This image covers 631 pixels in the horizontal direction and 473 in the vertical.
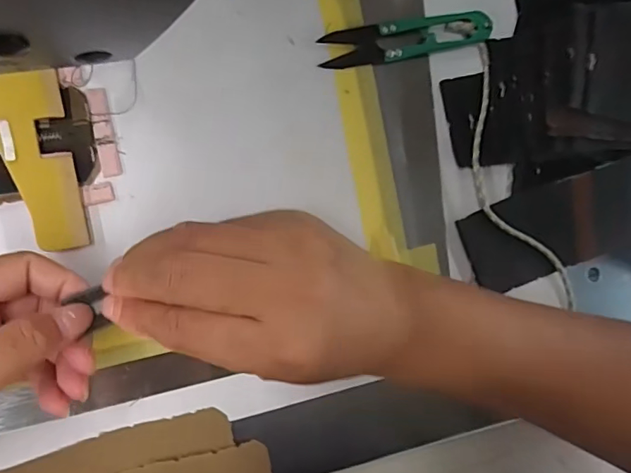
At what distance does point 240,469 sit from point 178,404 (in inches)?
1.88

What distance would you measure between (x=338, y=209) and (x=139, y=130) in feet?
0.394

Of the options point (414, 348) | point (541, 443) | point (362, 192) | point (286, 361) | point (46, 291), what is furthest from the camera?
point (541, 443)

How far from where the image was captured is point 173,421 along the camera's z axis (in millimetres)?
258

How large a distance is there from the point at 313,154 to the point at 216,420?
159 mm

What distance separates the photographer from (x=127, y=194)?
258 mm

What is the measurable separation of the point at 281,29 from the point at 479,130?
131 mm

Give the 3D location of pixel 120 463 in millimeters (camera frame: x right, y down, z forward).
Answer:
(-101, 118, 244)

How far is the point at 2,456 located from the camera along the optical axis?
0.746 ft

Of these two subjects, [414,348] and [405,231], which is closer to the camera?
[414,348]

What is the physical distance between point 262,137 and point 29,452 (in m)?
0.209

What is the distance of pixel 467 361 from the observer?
24.8cm

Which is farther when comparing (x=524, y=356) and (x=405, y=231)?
(x=405, y=231)

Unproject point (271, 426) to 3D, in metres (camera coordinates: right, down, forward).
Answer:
(-0.025, 0.107, 0.279)

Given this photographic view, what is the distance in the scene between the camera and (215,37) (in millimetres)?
274

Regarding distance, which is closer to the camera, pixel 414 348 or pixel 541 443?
pixel 414 348

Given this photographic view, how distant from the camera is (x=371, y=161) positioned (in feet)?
1.010

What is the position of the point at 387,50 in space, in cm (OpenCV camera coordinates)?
(3.9, -10.7, 31.0)

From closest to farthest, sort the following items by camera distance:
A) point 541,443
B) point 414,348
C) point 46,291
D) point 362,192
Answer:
1. point 46,291
2. point 414,348
3. point 362,192
4. point 541,443

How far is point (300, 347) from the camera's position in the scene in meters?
0.182

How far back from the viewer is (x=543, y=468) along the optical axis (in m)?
0.357

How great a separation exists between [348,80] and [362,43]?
0.023 m

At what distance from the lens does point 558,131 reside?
0.304 metres
